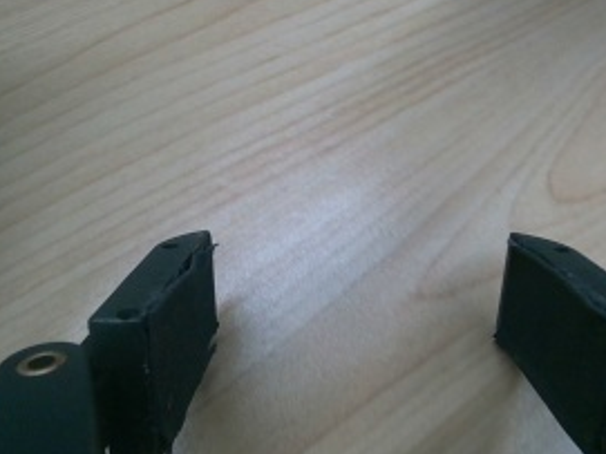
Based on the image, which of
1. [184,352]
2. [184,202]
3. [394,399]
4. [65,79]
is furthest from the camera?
[65,79]

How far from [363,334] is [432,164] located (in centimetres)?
5.1

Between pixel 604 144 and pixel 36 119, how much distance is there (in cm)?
15.9

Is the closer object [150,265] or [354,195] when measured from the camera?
[150,265]

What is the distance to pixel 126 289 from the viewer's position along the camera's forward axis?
2.82 inches

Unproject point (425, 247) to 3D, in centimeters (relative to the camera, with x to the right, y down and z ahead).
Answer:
(2.9, 0.5, 11.6)

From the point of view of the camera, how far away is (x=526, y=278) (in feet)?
0.27

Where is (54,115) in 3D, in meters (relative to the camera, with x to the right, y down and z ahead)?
(-0.071, -0.032, 0.140)

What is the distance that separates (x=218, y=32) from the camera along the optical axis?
0.519 feet

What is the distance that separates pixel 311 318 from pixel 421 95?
0.08 m

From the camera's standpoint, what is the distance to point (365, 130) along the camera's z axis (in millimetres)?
135

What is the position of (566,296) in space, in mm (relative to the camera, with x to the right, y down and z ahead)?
(40, 10, 72)

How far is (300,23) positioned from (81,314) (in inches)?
4.39

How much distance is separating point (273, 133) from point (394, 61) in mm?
46

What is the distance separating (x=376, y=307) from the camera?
108 mm

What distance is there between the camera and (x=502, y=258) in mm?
114

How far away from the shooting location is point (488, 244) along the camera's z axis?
116 mm

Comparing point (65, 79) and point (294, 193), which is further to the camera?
point (65, 79)

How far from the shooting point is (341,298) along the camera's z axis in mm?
109

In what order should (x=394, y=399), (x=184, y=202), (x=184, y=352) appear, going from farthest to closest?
1. (x=184, y=202)
2. (x=394, y=399)
3. (x=184, y=352)

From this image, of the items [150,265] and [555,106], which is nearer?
[150,265]

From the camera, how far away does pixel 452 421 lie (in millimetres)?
95
